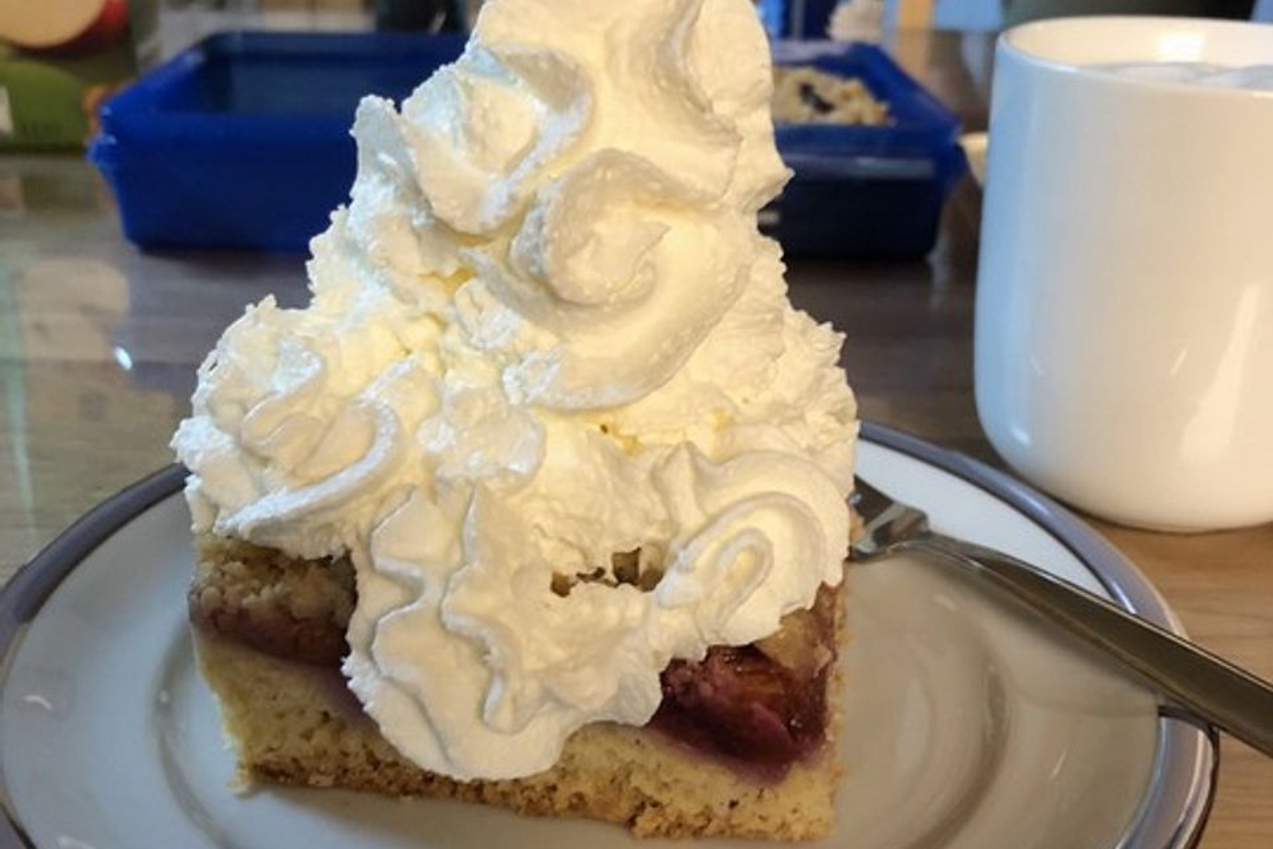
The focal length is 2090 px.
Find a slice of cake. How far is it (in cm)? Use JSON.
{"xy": [604, 771], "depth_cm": 29.2}
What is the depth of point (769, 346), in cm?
30.4
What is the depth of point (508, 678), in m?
0.27
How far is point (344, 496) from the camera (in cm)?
27.8
